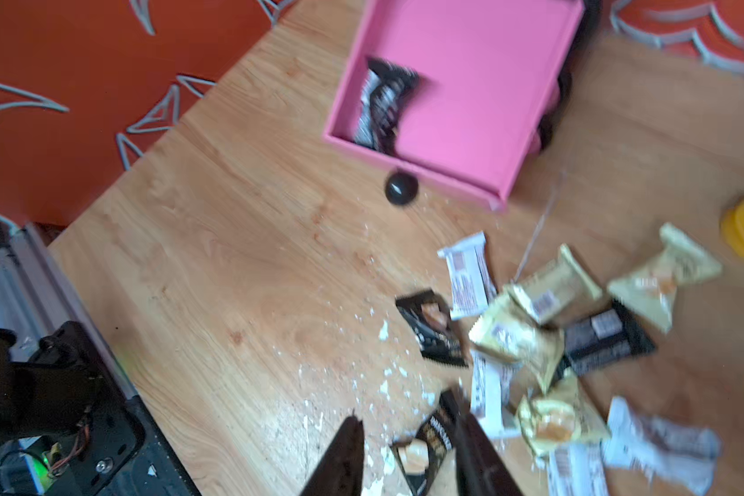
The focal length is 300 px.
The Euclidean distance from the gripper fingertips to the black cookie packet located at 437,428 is 18.4 centimeters.
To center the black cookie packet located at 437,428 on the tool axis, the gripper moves 2.3 centimeters to the right and 14.7 centimeters down.
